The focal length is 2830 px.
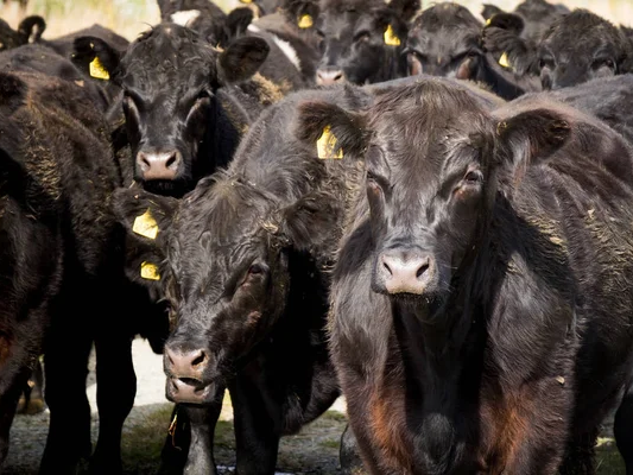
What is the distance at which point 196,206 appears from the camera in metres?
14.3

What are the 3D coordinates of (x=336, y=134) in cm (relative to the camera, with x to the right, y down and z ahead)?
(8, -43, 1188)

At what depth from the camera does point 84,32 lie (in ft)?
102

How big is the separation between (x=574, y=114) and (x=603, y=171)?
0.42 meters

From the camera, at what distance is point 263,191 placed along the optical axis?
1467cm

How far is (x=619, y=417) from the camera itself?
52.1 ft

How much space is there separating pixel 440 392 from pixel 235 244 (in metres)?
2.60

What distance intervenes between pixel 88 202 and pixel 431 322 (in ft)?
18.3

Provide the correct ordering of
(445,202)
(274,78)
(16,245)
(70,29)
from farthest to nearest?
(70,29), (274,78), (16,245), (445,202)

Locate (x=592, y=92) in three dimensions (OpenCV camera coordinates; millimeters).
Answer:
(1723, -910, 17697)

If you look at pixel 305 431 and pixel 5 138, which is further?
pixel 305 431

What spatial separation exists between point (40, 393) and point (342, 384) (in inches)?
420

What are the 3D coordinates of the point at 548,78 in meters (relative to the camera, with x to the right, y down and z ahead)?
(2.00, -1.37, 24.49)

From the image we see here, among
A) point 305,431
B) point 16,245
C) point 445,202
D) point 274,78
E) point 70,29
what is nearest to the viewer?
point 445,202

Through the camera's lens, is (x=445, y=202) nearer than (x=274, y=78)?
Yes

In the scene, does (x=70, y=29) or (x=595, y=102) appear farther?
(x=70, y=29)

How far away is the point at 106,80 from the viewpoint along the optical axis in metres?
19.8

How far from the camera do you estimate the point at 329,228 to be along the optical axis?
48.5ft

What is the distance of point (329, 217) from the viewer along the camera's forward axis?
48.4 ft

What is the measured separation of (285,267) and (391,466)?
2932 mm

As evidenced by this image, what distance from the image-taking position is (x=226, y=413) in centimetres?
2133

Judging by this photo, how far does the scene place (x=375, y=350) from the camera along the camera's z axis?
11.8m

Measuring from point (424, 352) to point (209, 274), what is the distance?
2.31m
